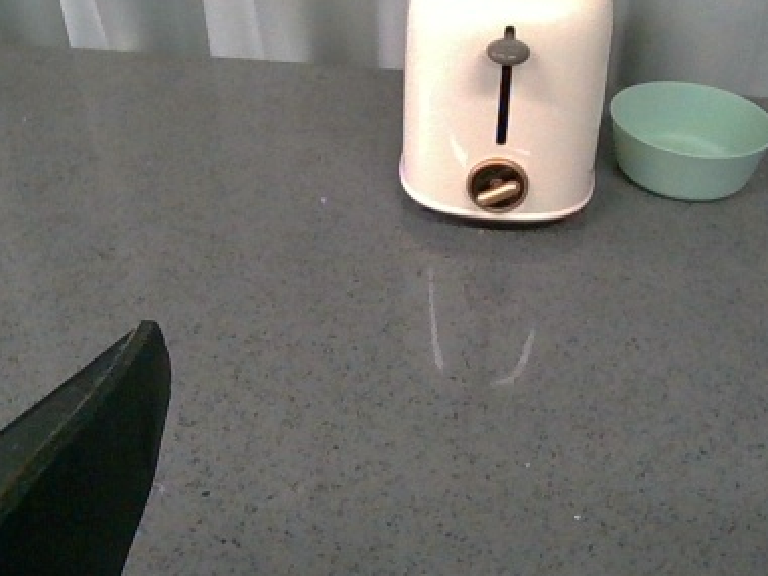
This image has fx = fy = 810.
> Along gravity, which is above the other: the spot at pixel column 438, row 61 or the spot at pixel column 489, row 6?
spot at pixel column 489, row 6
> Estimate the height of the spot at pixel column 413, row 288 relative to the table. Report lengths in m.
0.000
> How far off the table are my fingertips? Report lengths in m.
0.241
